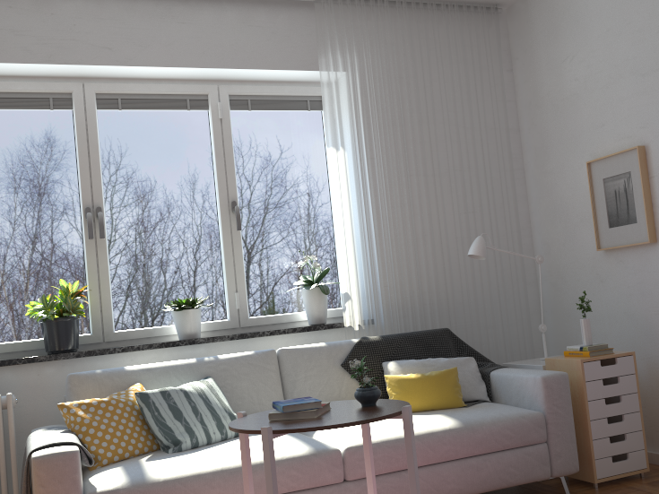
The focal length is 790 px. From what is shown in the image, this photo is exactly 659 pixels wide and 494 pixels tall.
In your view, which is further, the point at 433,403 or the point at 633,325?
the point at 633,325

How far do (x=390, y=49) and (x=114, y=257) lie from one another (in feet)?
6.75

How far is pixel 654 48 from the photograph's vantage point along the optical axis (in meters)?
4.08

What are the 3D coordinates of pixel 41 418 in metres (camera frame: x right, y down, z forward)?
(-1.44, 0.86, 4.06)

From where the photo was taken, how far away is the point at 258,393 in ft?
13.3

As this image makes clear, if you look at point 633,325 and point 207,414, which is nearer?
point 207,414

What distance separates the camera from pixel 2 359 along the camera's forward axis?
4036 millimetres

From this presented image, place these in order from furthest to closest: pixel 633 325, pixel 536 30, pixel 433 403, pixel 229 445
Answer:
1. pixel 536 30
2. pixel 633 325
3. pixel 433 403
4. pixel 229 445

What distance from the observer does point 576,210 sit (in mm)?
4761

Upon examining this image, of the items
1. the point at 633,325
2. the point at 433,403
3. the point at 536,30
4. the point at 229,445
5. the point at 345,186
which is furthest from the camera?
the point at 536,30

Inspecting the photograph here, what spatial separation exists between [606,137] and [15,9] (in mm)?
3276

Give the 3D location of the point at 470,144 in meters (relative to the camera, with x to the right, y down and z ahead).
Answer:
(0.90, -0.65, 5.02)

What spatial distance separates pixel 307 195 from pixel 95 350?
5.18 ft

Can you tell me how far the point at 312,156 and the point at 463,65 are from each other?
1.13m

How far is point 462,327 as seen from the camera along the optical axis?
4860 millimetres

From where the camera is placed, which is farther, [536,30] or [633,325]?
[536,30]

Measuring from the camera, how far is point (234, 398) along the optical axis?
399cm

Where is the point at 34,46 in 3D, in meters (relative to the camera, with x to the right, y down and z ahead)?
(-1.54, -1.05, 4.24)

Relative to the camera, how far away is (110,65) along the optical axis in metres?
4.37

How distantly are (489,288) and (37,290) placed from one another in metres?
2.64

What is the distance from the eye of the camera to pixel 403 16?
16.2 feet

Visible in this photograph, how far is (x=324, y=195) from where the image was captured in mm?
4990

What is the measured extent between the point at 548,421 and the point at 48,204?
2871 mm
